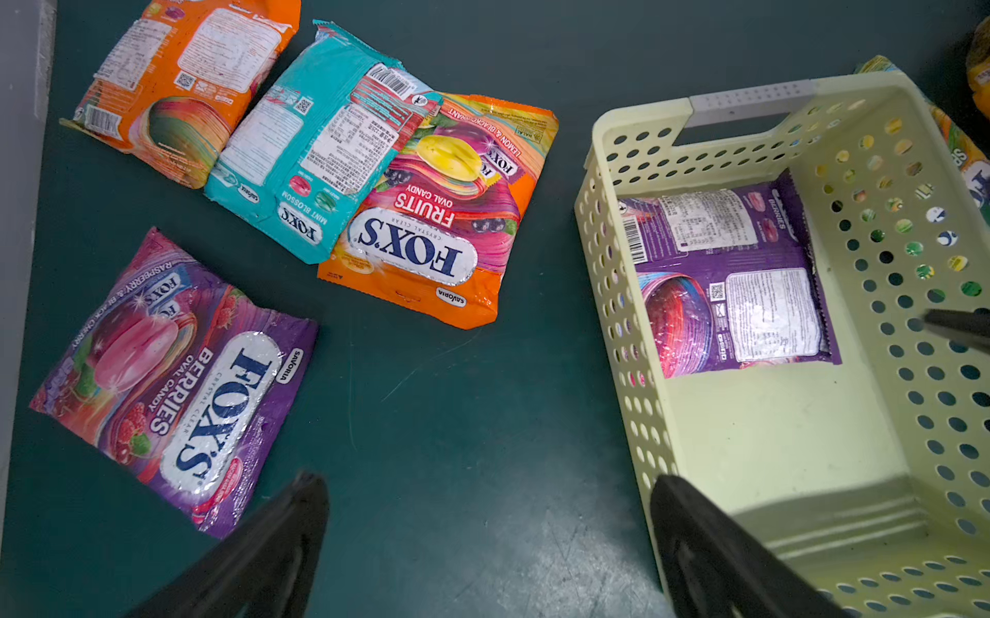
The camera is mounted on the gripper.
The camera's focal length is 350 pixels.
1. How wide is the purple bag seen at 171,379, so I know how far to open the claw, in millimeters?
142 millimeters
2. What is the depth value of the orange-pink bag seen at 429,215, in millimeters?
252 millimeters
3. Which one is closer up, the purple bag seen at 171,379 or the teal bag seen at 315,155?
the purple bag
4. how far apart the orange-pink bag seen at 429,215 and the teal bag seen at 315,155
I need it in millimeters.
92 millimeters
